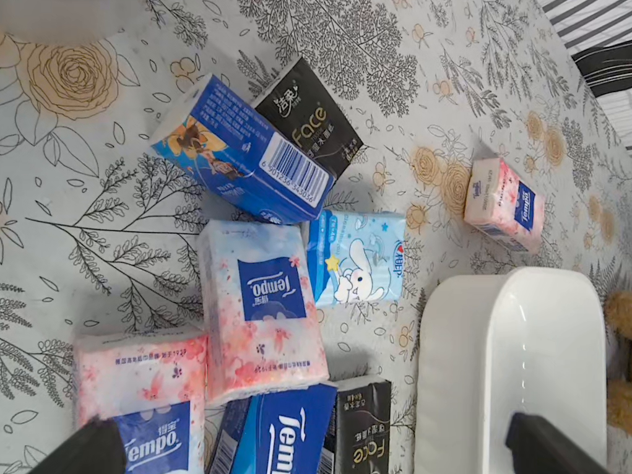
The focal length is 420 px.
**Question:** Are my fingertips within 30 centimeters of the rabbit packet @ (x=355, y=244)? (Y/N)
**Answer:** Y

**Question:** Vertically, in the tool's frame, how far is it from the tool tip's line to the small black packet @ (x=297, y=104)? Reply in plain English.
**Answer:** Moving 2.7 centimeters up aligns it.

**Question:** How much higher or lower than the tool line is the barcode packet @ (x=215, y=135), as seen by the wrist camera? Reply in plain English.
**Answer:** Moving 3.1 centimeters up aligns it.

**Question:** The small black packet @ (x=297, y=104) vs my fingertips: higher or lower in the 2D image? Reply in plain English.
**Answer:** In the 2D image, the small black packet @ (x=297, y=104) appears higher than the fingertips.

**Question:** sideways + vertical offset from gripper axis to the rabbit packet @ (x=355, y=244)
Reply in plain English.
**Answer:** It's 2.9 centimeters right and 4.2 centimeters down in the gripper's frame.

